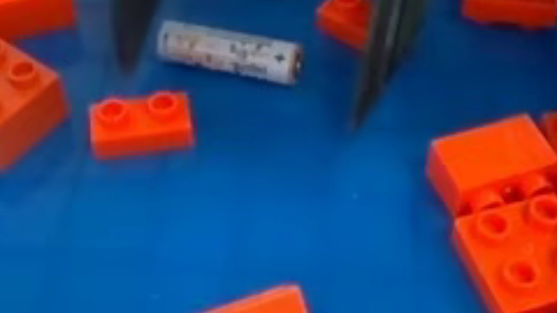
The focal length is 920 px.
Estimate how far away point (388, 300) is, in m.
0.232
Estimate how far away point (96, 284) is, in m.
0.242
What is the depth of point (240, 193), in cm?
26.0
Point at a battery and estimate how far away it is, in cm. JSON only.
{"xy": [233, 52], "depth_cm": 28.2}
